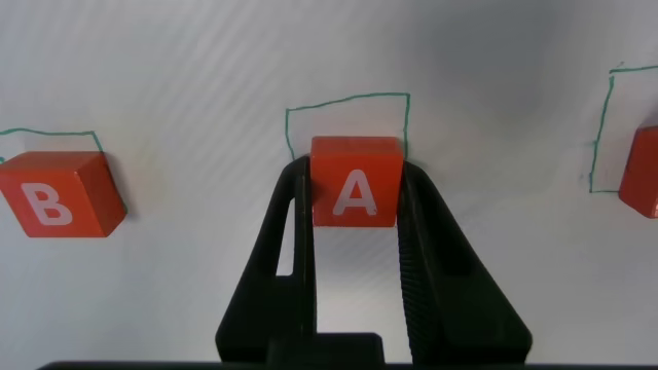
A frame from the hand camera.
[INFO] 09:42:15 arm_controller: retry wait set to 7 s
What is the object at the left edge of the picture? It is a red block with a white letter B on it.
Depth-wise, which is further back, the spot at pixel (22, 333) or the block near (356, 181)? the spot at pixel (22, 333)
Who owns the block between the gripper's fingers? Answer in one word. Unknown
how far the block near (356, 181) from the spot at pixel (211, 274)
(in cm) 8.6 cm
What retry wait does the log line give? 7 s
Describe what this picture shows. A black gripper is around a red block marked A on a pale surface with green outlines drawn on it, with another red block on each side.
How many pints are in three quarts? There are six pints in three quarts.
